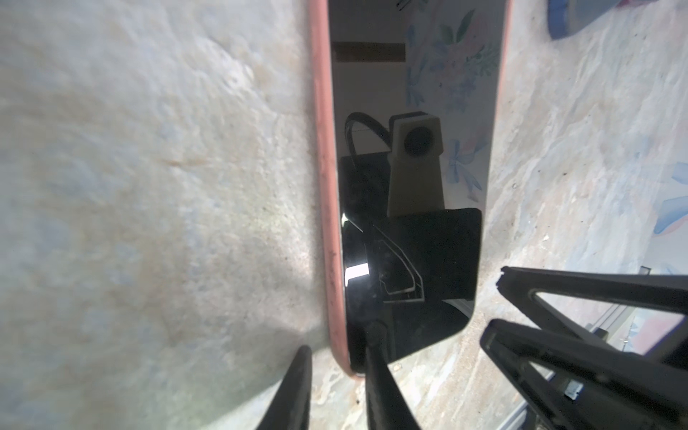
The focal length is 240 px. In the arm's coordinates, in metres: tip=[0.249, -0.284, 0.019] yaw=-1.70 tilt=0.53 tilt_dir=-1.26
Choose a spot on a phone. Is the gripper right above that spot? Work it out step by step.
Phone: at (421, 251)
Spot straight below the gripper: (328, 349)
Error right in the picture ≈ 0.043 m
Error up in the picture ≈ 0.034 m
Picture right, in the arm's axes = (cos(yaw), sin(yaw)) = (cos(-1.70), sin(-1.70)) = (-0.129, -0.992)
Picture up, in the arm's axes = (-sin(yaw), cos(yaw)) = (0.992, -0.129)
Move = error right × picture right + error up × picture up = 0.043 × (-0.129, -0.992) + 0.034 × (0.992, -0.129) = (0.028, -0.047) m
New position = tip + move = (0.249, -0.284) + (0.028, -0.047) = (0.277, -0.331) m
Length of the move = √(0.028² + (-0.047)²) = 0.055 m
Lined up (within 0.02 m)? 0.055 ≥ 0.02, so no
